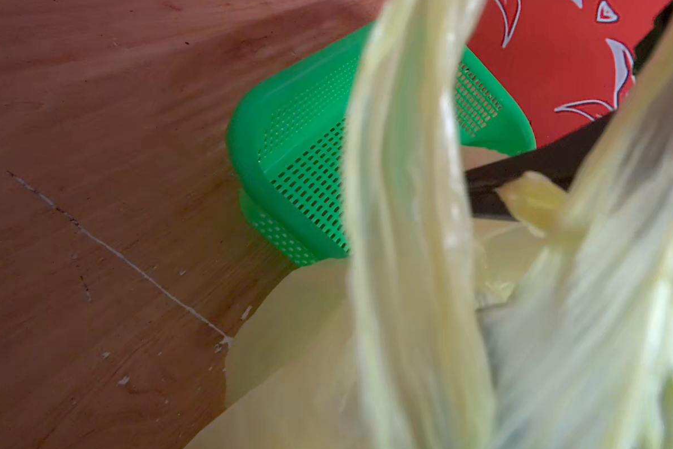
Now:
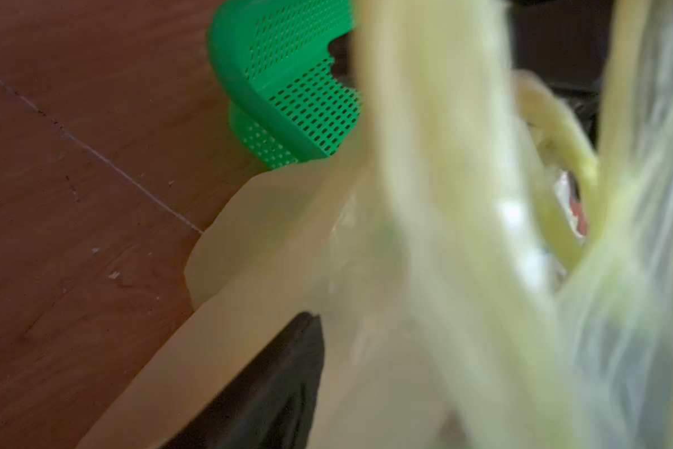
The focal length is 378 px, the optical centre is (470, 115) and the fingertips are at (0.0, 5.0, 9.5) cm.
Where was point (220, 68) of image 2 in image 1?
[236, 159]
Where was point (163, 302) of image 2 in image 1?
[172, 407]
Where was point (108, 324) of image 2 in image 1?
[116, 436]
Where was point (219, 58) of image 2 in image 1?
[237, 149]
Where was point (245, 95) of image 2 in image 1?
[256, 185]
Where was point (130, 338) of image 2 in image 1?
out of view
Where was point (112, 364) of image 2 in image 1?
out of view
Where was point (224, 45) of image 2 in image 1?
[243, 134]
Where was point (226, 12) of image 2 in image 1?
[247, 101]
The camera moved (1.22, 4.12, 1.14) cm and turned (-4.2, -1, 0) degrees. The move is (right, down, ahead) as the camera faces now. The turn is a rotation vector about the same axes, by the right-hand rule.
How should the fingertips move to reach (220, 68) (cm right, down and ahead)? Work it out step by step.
Match in image 1: (236, 159)
Lens distortion: small, but non-square pixels can throw off triangulation
Estimated depth ≈ 25.3 cm
Right of the camera ≈ -16.8 cm
Down from the camera ≈ -3.0 cm
From the fingertips = (right, down, depth) - fingertips = (-16.8, -3.0, 25.3) - (0.0, 5.0, 9.5) = (-16.8, -8.0, 15.8) cm
Between the fingers? no
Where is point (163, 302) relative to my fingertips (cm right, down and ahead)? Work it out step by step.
Match in image 1: (172, 407)
Lens distortion: small, but non-square pixels can throw off triangulation
Estimated depth ≈ 23.7 cm
Right of the camera ≈ -19.3 cm
Down from the camera ≈ 11.0 cm
From the fingertips = (right, down, depth) - fingertips = (-19.3, 11.0, 23.7) - (0.0, 5.0, 9.5) = (-19.3, 6.0, 14.2) cm
Between the fingers? no
